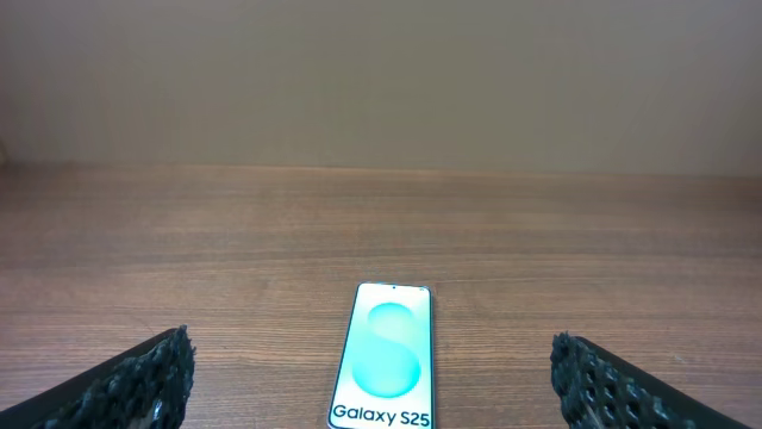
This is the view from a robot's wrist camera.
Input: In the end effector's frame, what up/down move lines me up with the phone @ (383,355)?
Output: 0.147 m down.
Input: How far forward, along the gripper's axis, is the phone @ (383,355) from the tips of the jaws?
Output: 0.141 m.
